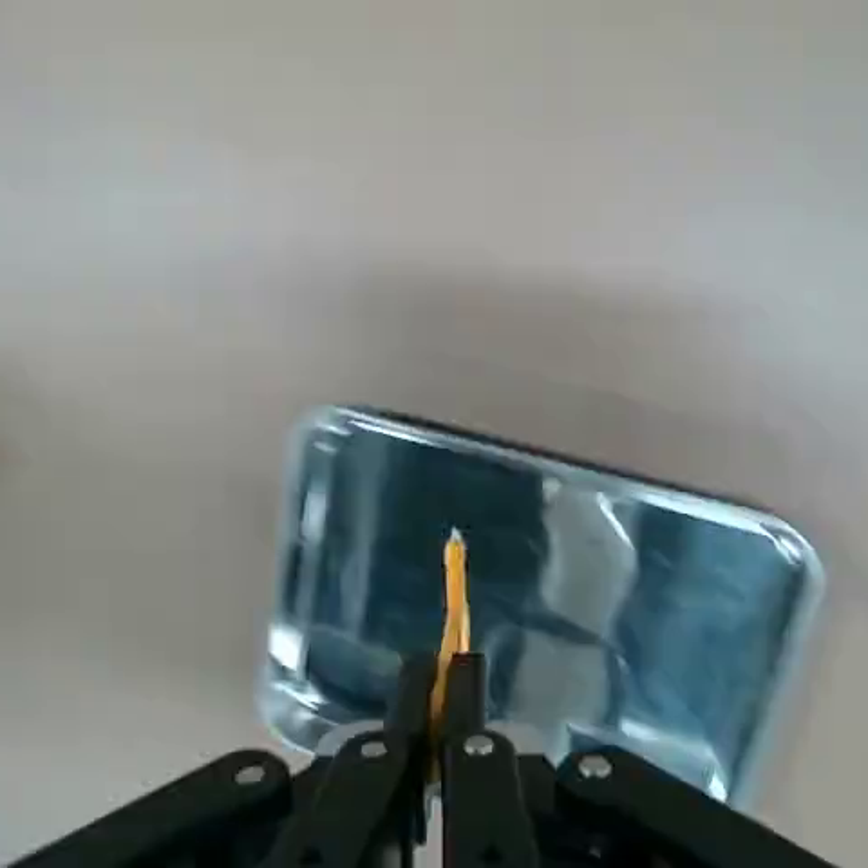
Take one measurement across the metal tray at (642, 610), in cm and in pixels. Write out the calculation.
Actual size ≈ 27.5 cm
Edges: (283, 573), (797, 640)
Size in pixels = sqrt((797 - 283)^2 + (640 - 573)^2) = 518 px
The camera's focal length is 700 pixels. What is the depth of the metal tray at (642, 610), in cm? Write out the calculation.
Distance from the camera = focal length * actual size / size in pixels = 700 * 27.5 / 518 = 37.2 cm
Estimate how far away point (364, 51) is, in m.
0.349
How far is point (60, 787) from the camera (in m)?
0.490
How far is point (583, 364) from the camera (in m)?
0.347
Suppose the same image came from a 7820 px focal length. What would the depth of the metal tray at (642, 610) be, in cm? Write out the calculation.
Distance from the camera = focal length * actual size / size in pixels = 7820 * 27.5 / 518 = 415.2 cm
